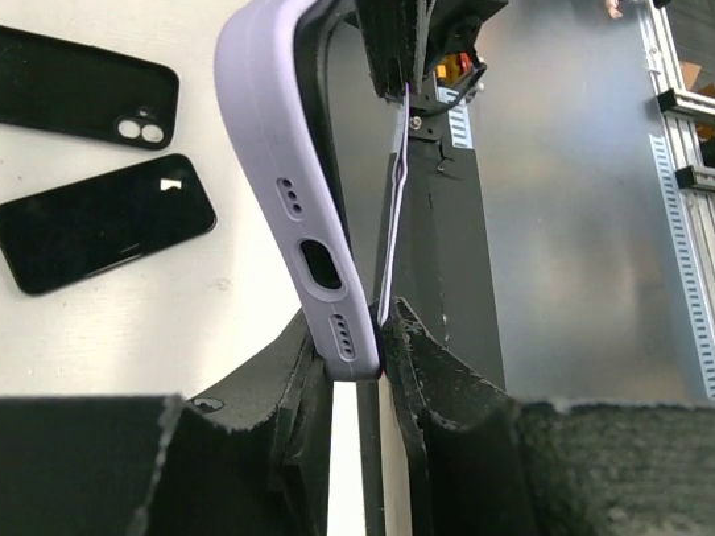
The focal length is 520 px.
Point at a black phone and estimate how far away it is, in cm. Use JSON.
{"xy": [103, 222], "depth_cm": 38.8}
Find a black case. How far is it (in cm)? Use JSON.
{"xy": [63, 86], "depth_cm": 39.6}
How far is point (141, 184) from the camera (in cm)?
40.2
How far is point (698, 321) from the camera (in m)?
0.675
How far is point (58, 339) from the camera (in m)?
0.362
